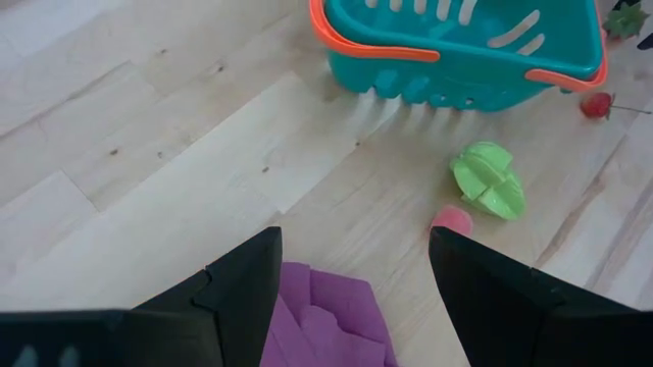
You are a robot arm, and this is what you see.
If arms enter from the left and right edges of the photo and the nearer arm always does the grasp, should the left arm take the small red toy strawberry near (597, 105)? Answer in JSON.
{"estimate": "no"}

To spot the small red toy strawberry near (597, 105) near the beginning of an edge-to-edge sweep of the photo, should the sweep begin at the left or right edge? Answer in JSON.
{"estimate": "right"}

